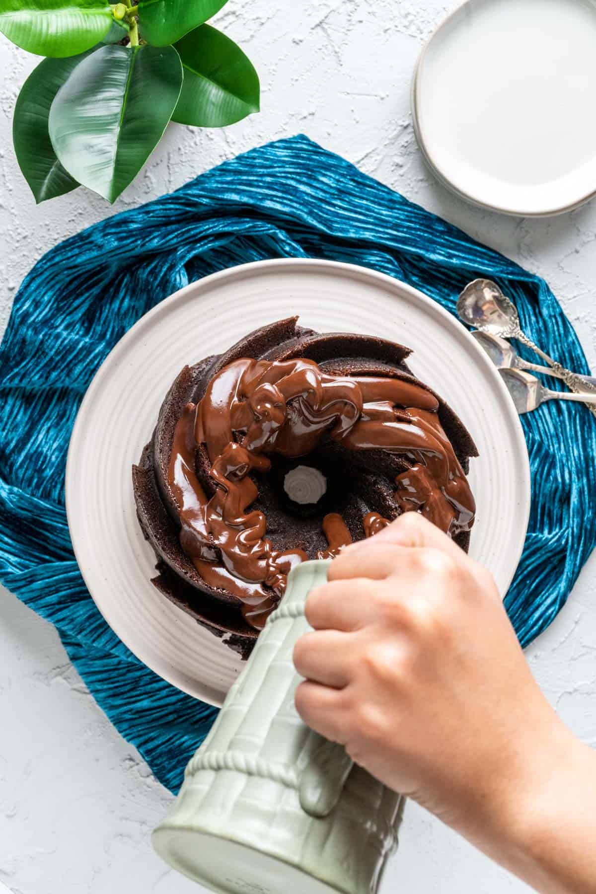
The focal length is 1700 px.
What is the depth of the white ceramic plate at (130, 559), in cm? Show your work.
Opposite edges: (65, 481), (529, 481)
Physical size: about 25.5 cm
Apparent size = 529 - 65 = 464 px
Distance = focal length * physical size / apparent size = 1700 * 25.5 / 464 = 93.4 cm
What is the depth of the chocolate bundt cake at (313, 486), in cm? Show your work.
Opposite edges: (151, 581), (463, 425)
Physical size: about 17.6 cm
Apparent size = sqrt((463 - 151)^2 + (581 - 425)^2) = 349 px
Distance = focal length * physical size / apparent size = 1700 * 17.6 / 349 = 85.7 cm
